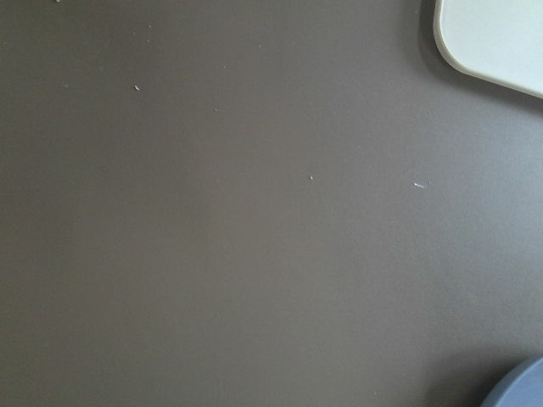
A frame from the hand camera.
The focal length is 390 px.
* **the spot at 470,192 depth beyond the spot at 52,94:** 7.9 cm
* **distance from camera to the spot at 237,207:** 26.3 cm
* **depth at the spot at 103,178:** 24.1 cm
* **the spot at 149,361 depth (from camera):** 24.3 cm
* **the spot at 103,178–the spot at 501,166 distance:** 30.4 cm
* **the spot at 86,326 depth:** 23.4 cm
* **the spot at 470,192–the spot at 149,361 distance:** 26.7 cm
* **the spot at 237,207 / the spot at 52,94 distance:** 13.1 cm
